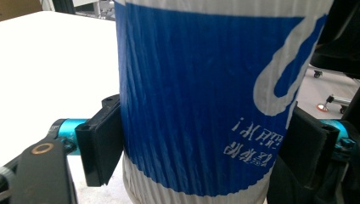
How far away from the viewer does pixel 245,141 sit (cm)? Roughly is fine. 6 centimeters
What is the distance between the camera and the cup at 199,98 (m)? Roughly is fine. 0.06 meters
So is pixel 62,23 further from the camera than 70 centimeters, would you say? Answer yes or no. No
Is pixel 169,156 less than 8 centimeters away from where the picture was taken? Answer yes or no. Yes
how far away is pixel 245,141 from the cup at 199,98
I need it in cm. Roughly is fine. 2 centimeters
